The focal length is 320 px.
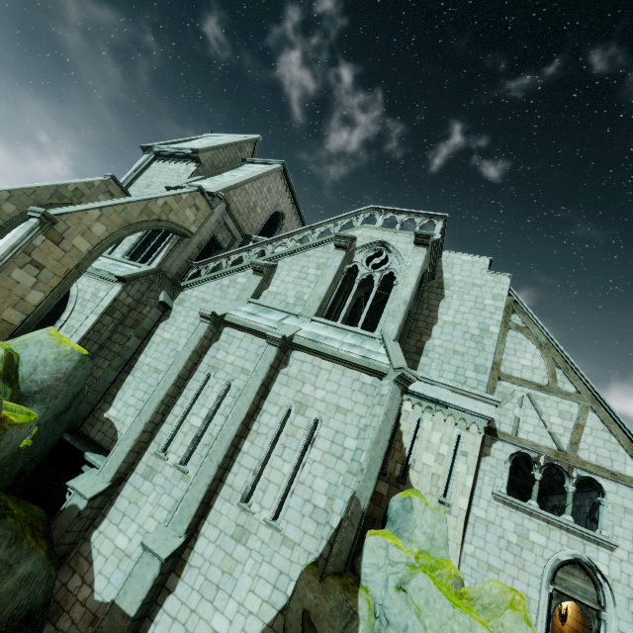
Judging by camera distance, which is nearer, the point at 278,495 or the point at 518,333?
the point at 278,495

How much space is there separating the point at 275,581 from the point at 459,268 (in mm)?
14173

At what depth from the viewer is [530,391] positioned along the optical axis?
1252 cm

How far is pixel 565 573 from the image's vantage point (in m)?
9.86

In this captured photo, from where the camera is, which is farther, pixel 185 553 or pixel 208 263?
pixel 208 263

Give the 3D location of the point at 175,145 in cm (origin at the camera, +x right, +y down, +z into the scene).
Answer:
(-985, -1193, 2212)

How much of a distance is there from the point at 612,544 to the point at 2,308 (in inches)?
812

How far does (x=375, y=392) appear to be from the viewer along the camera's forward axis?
9.69m

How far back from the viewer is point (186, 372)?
11.4 m

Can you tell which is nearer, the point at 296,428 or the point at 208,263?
the point at 296,428

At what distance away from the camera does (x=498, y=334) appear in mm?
13789

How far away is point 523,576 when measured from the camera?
390 inches

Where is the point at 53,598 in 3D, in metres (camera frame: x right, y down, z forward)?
(-7.06, 7.59, 8.51)

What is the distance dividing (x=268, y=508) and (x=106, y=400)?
8.80 meters

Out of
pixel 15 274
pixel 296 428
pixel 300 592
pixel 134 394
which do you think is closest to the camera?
pixel 300 592

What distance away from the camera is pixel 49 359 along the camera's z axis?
996 centimetres

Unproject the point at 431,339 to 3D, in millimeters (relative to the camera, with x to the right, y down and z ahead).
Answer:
(5068, 1022, 13922)

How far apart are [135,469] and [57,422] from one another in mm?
3280

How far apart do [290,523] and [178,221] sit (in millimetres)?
13661

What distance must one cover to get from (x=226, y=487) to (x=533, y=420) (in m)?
11.3

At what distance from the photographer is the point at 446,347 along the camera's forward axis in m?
13.6

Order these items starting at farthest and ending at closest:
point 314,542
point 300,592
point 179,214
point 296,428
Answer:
point 179,214, point 296,428, point 314,542, point 300,592

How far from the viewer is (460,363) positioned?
13102 mm
